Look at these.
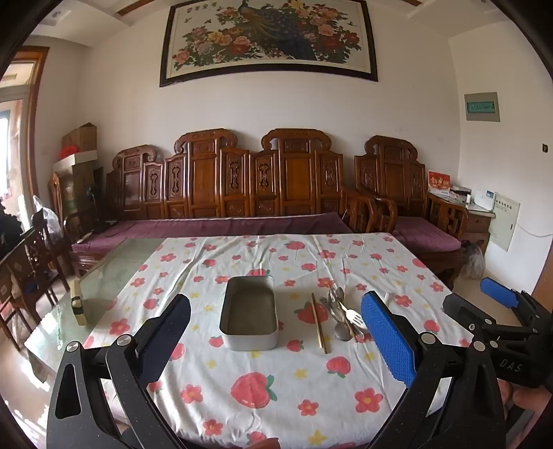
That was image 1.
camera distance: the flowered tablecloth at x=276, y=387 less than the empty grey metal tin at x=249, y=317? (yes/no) Yes
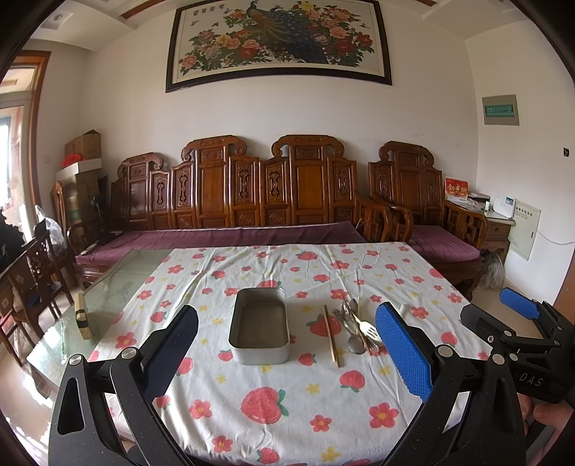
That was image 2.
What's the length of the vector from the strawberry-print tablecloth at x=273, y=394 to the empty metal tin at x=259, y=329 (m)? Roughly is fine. 0.2 meters
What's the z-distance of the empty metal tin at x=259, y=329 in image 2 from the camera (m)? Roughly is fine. 0.5 meters
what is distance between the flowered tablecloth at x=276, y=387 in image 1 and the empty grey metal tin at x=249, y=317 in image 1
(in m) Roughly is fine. 0.2 meters
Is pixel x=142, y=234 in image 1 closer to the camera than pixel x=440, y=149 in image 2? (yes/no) Yes
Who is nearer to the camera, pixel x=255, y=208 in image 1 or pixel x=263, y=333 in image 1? Pixel x=263, y=333 in image 1
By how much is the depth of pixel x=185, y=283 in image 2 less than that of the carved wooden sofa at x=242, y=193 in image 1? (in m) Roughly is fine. 0.9 meters
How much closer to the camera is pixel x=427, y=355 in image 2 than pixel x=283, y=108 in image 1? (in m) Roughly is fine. 1.3 meters
